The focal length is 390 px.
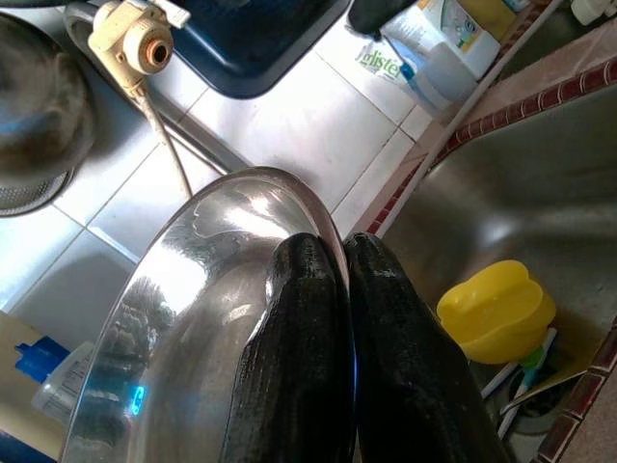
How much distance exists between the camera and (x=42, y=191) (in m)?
0.453

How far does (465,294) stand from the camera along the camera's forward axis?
1.423ft

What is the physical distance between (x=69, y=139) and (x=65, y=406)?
0.892ft

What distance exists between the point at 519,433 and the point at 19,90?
1.798 feet

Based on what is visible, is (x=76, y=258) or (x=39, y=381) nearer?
(x=39, y=381)

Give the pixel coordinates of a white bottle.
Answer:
(423, 48)

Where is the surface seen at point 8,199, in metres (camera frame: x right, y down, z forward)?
(-0.337, -0.037, 0.433)

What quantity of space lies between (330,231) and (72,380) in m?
0.315

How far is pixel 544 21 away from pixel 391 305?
1.935 feet

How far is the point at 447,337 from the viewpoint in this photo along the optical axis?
0.215 ft

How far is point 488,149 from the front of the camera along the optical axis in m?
0.427

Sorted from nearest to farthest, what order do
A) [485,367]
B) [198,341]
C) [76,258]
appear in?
[198,341], [485,367], [76,258]

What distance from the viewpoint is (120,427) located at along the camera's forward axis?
192mm

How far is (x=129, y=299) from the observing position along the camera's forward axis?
20.9cm

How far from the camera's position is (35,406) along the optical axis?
1.042 ft

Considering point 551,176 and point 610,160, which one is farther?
point 551,176

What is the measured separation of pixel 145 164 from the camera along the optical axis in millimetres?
495

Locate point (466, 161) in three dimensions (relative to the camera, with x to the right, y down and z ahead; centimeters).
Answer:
(18.7, -8.4, 45.8)
